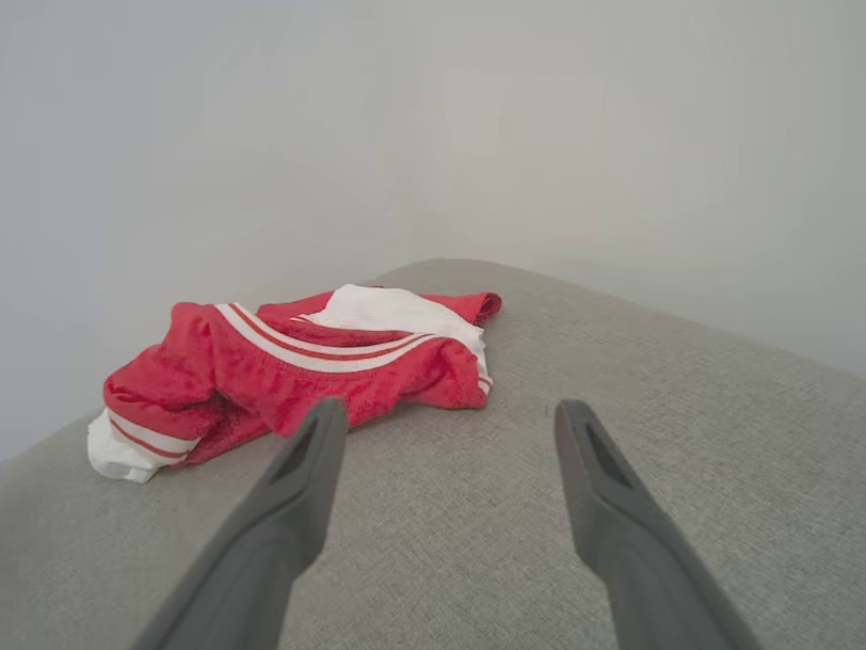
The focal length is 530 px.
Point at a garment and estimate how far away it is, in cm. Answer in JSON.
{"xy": [274, 365], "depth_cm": 30.6}
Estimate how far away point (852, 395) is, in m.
0.279
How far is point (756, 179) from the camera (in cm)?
43.3
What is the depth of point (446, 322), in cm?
33.7
